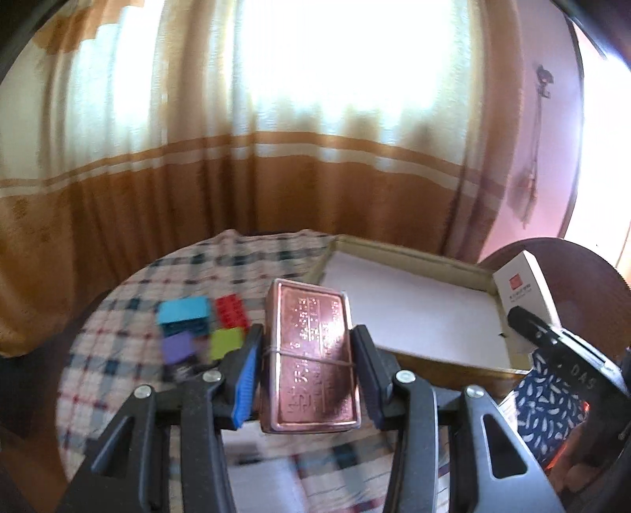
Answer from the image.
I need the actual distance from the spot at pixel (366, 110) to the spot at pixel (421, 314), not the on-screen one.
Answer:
49.4 cm
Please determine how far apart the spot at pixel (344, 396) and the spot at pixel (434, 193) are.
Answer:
59.3 cm
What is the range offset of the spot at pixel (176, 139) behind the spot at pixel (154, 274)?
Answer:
18.8 cm
